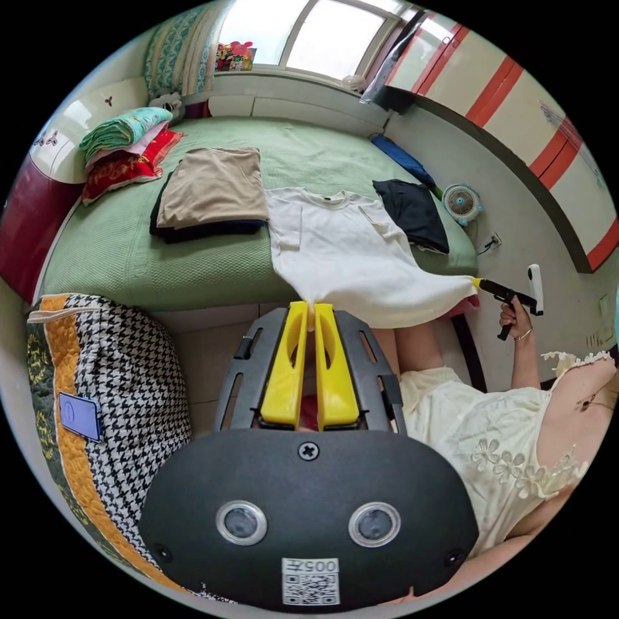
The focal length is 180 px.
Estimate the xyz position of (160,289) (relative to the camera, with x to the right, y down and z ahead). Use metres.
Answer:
(-0.411, -0.068, 0.384)

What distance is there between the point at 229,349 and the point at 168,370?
344 millimetres

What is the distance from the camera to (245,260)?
1.558ft

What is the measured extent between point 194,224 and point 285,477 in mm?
560

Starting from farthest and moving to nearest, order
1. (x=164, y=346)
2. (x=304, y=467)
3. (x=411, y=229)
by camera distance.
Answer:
(x=411, y=229) > (x=164, y=346) > (x=304, y=467)

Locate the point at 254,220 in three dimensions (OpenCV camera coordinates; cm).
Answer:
(-17.6, -27.9, 48.1)

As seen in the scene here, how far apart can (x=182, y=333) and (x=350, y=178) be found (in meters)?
1.190

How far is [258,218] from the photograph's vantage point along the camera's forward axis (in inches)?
18.86

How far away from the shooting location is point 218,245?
1.485 feet

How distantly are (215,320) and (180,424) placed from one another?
1.613ft

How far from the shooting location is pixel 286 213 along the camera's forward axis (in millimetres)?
550

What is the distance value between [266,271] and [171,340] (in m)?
0.578

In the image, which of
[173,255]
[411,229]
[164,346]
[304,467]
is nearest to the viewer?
[304,467]

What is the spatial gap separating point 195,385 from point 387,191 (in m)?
1.345

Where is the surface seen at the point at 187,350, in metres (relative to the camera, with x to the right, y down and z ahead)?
(-0.647, 0.180, 0.791)

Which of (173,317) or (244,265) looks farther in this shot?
(173,317)

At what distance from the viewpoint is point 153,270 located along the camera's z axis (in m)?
0.366

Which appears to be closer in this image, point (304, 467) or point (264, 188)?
point (304, 467)

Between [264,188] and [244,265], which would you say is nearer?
[244,265]

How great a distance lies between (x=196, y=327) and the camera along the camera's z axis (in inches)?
31.74

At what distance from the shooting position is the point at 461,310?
1.176 meters

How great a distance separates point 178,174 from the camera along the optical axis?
37.8 centimetres

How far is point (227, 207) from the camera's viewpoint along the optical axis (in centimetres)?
43.6
